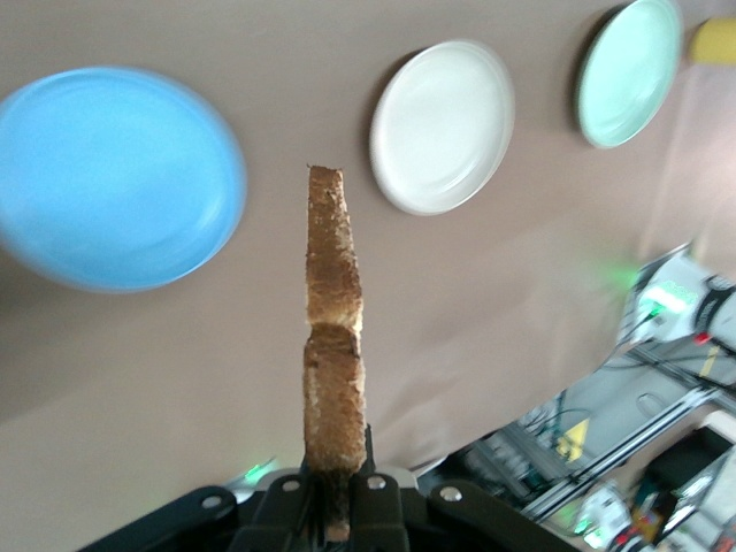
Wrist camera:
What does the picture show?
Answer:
A robot gripper holds a browned piece of bread or toast above a plain surface with three plates on it.
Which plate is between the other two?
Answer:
The white plate is between the blue plate and the mint-green plate.
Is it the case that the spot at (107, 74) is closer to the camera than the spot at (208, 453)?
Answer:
yes
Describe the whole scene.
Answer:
A black gripper holds a browned piece of bread, seen edge-on, over a beige-grey surface. Blue, white and mint-green plates lie in a row on the surface, with part of a yellow object at the edge of the view. Beyond the surface are robot hardware with green lights, metal rails and cables.
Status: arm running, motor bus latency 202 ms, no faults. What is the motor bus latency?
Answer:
The motor bus latency is 202 ms.
